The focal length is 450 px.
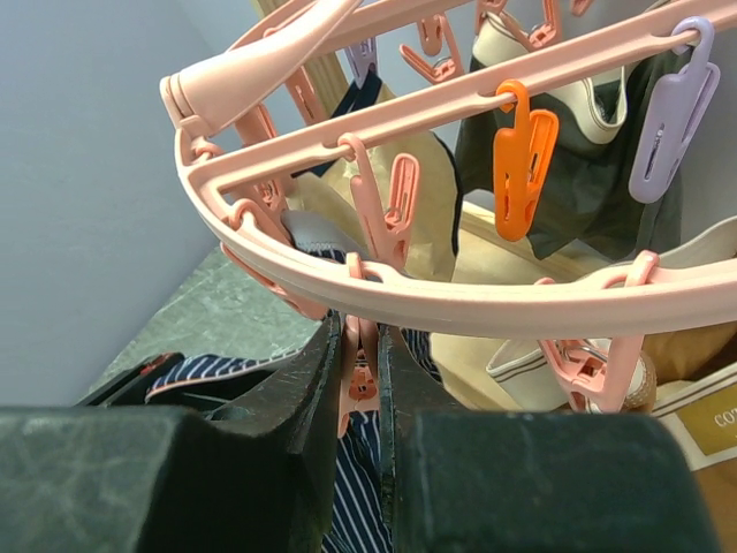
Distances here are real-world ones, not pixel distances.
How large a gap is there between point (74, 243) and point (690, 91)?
2.501 feet

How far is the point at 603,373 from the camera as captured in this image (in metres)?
0.135

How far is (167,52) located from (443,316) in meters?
0.753

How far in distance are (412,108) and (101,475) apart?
0.164 metres

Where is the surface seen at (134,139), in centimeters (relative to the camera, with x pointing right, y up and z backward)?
(-37.5, 20.7, -69.2)

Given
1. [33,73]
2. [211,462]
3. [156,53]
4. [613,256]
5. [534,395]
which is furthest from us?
[156,53]

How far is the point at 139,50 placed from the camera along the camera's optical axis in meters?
0.658

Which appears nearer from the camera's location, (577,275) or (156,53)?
(577,275)

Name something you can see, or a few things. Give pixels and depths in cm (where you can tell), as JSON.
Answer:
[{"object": "ring", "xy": [461, 305]}, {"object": "striped cloth", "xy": [369, 495]}, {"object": "pink peg", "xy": [366, 357], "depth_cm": 14.1}]

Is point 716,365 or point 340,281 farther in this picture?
point 716,365

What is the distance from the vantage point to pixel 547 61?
0.537ft

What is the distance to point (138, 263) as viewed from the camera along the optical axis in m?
0.755

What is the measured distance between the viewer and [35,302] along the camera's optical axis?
0.657m

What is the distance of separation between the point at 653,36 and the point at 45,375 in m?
0.852

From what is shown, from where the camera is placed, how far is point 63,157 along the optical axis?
629 mm

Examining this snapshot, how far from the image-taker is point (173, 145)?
29.14 inches

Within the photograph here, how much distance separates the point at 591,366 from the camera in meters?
0.146

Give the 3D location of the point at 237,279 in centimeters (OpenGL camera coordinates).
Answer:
(-23.8, -0.9, -77.1)
